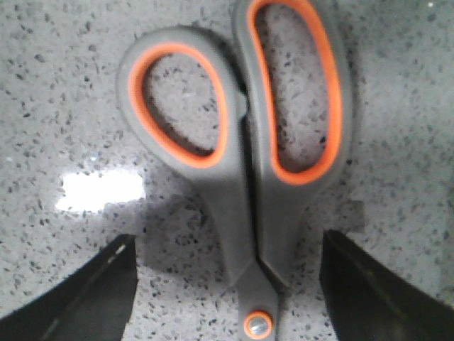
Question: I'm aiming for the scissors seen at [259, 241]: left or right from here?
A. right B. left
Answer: A

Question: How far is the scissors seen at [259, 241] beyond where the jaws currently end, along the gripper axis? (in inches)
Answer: 0.3 in

